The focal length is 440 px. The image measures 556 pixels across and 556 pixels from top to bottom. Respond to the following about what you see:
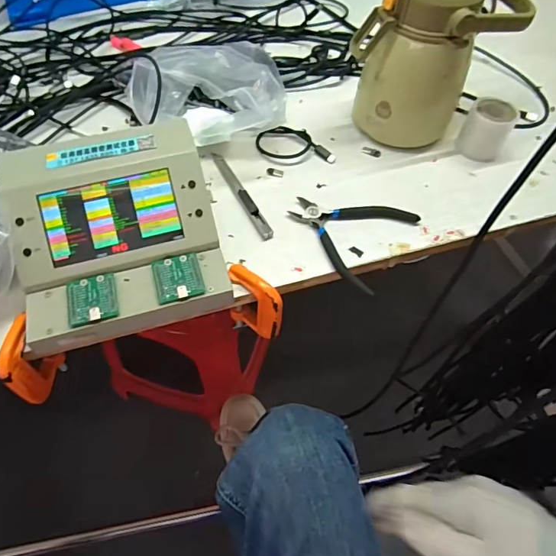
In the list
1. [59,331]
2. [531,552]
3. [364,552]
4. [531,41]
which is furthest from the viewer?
[531,41]

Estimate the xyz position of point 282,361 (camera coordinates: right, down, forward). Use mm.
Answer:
(5, 177, 964)

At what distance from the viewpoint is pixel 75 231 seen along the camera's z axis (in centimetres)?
35.6

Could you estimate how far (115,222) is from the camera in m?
0.363

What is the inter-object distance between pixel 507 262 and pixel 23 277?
2.013ft

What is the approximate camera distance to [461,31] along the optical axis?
0.388 m

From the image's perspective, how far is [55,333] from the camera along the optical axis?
13.25 inches

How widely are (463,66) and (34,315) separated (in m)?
0.464

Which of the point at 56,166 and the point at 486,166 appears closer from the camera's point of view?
the point at 56,166

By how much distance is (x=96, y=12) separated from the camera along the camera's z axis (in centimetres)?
60.6

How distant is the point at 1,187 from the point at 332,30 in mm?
519

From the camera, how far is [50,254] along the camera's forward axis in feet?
1.150

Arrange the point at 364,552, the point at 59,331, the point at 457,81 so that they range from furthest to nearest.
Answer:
the point at 457,81
the point at 364,552
the point at 59,331

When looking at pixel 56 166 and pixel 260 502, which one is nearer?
pixel 56 166

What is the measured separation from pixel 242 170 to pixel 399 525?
1.135ft

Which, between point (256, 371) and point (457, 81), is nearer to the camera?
point (457, 81)

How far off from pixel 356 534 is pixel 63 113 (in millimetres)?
549

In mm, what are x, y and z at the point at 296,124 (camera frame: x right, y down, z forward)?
(21, -186, 518)

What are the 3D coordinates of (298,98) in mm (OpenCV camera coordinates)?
(25, -232, 548)

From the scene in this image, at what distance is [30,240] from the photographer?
34.4cm

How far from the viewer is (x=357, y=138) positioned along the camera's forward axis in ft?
1.673

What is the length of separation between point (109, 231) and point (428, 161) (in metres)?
0.352

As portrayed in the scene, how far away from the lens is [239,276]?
39.5 cm
